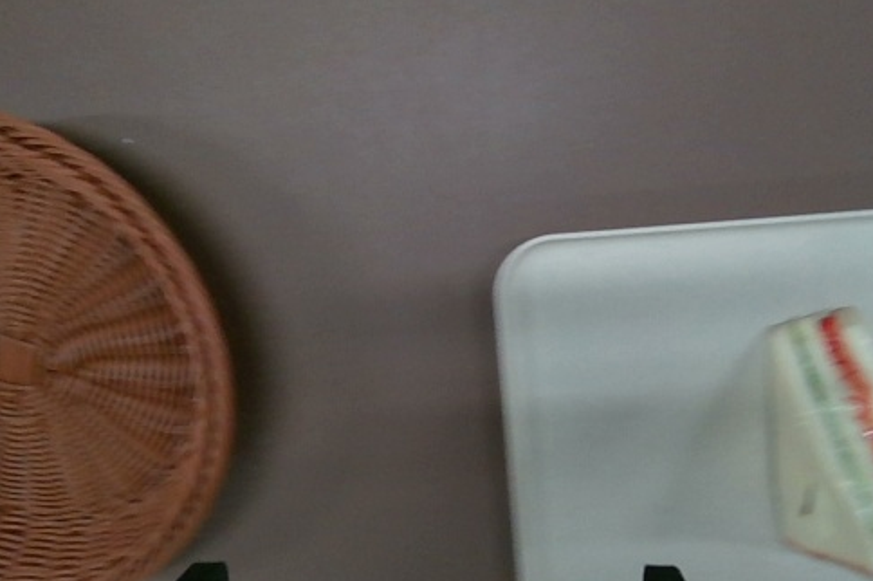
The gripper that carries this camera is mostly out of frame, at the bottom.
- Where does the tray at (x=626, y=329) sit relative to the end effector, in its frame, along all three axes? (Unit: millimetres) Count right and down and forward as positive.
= (93, -21, 259)
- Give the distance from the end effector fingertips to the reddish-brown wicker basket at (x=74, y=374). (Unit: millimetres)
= 357
